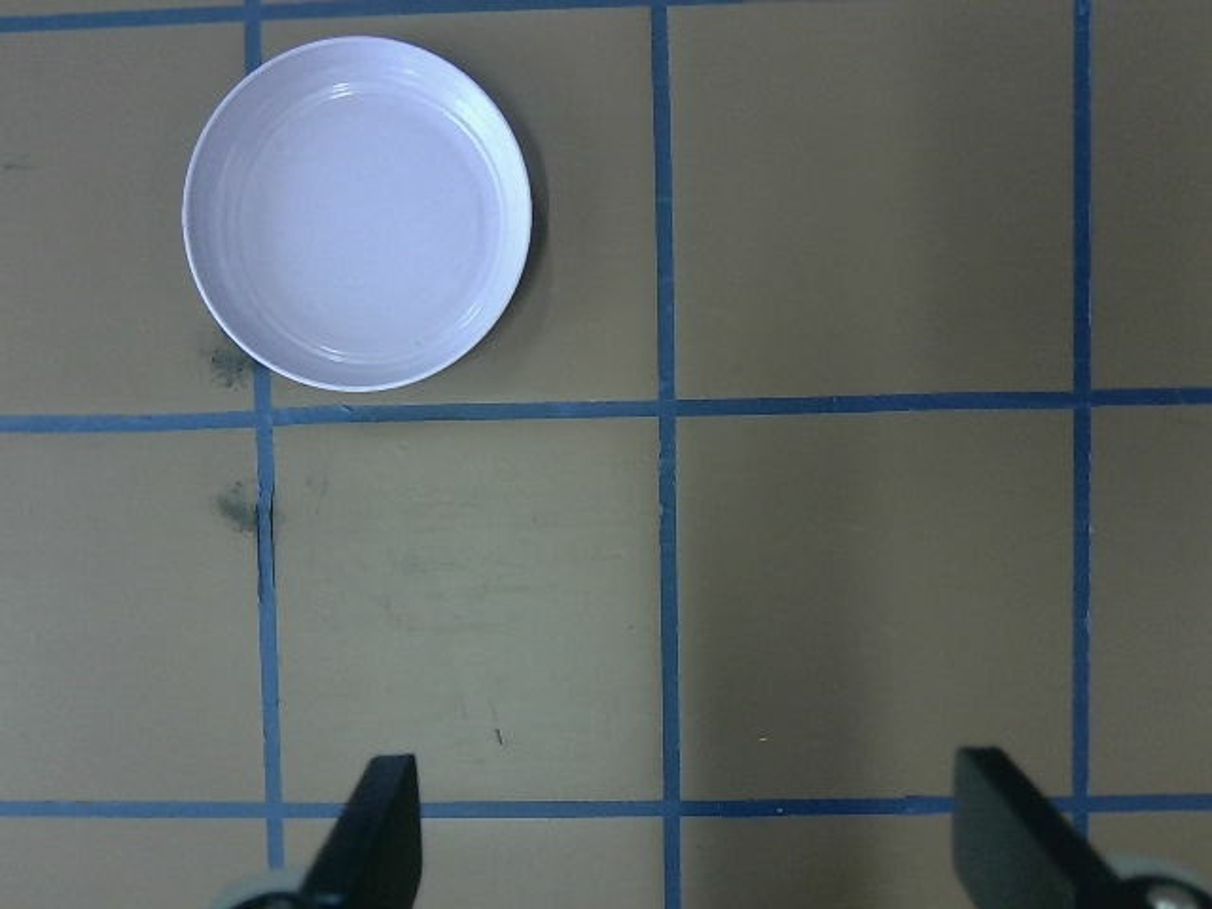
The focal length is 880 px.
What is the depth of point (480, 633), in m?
0.52
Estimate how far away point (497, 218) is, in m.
0.51
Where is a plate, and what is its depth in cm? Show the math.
Pixel: (355, 209)
Opposite edges: (356, 38), (356, 389)
Apparent span = 389 - 38 = 351 px
Actual span ≈ 19.6 cm
Depth = focal length * actual span / apparent span = 880 * 19.6 / 351 = 49.1 cm
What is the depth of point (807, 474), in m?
0.51
